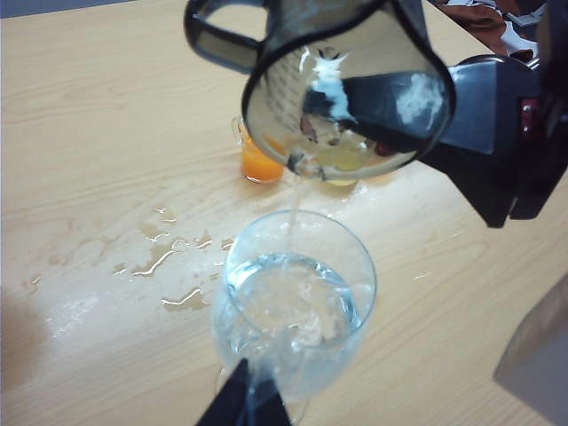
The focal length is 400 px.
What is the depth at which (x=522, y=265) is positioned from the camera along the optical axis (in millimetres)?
435

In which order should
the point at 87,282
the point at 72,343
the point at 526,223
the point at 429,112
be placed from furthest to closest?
the point at 526,223 > the point at 87,282 > the point at 72,343 > the point at 429,112

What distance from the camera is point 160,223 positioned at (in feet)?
1.320

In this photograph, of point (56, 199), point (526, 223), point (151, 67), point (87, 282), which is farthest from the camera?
point (151, 67)

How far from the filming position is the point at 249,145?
425 millimetres

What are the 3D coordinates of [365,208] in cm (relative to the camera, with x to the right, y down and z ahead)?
(8.3, -0.7, 45.1)

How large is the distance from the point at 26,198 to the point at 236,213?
205mm

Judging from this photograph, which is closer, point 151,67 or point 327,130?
point 327,130

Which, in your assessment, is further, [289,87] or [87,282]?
[87,282]

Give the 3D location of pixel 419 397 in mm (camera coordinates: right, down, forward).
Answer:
(107, 153, 339)

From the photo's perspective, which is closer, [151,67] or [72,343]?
[72,343]

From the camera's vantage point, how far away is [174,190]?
42.8 cm

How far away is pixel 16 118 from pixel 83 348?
0.291m

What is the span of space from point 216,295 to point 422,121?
0.933ft

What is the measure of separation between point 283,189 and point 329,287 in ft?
0.415

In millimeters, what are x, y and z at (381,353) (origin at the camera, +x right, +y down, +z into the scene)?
(79, 123, 356)

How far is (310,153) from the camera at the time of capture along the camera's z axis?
0.453 feet

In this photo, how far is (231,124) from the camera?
0.499 meters

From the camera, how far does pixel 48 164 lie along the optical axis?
0.425m

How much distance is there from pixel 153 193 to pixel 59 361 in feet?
0.578

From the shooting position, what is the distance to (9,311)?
333 mm

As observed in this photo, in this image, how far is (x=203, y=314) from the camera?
0.354 metres

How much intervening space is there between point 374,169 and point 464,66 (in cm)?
6.2
